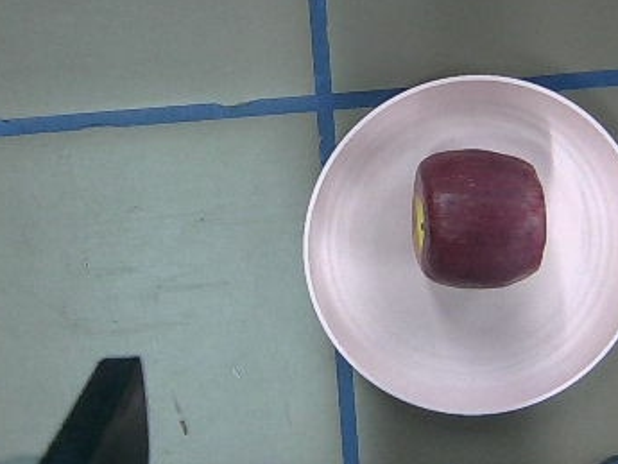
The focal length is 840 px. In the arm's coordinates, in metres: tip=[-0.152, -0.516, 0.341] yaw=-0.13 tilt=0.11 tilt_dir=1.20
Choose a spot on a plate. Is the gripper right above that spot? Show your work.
Plate: pixel (446, 348)
Where the gripper would land: (354, 185)
Gap right in the image ≈ 0.054 m
Gap up in the image ≈ -0.100 m
Image right, in the arm's axes = (cos(yaw), sin(yaw)) = (cos(-0.13), sin(-0.13)) = (0.992, -0.130)
Image up, in the arm's axes = (-sin(yaw), cos(yaw)) = (0.130, 0.992)
Move = gap right × image right + gap up × image up = 0.054 × (0.992, -0.130) + (-0.100) × (0.130, 0.992) = (0.041, -0.106) m
Goal = tip + move = (-0.152, -0.516) + (0.041, -0.106) = (-0.111, -0.622) m
Length of the move = √(0.041² + (-0.106)²) = 0.114 m
Lined up (within 0.02 m)? 0.114 ≥ 0.02, so no
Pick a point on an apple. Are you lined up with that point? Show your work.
Apple: pixel (477, 199)
Where the gripper would land: (354, 185)
Gap right in the image ≈ 0.061 m
Gap up in the image ≈ -0.001 m
Image right, in the arm's axes = (cos(yaw), sin(yaw)) = (cos(-0.13), sin(-0.13)) = (0.992, -0.130)
Image up, in the arm's axes = (-sin(yaw), cos(yaw)) = (0.130, 0.992)
Move = gap right × image right + gap up × image up = 0.061 × (0.992, -0.130) + (-0.001) × (0.130, 0.992) = (0.060, -0.009) m
Goal = tip + move = (-0.152, -0.516) + (0.060, -0.009) = (-0.092, -0.525) m
Length of the move = √(0.060² + (-0.009)²) = 0.061 m
Lined up (within 0.02 m)? 0.061 ≥ 0.02, so no
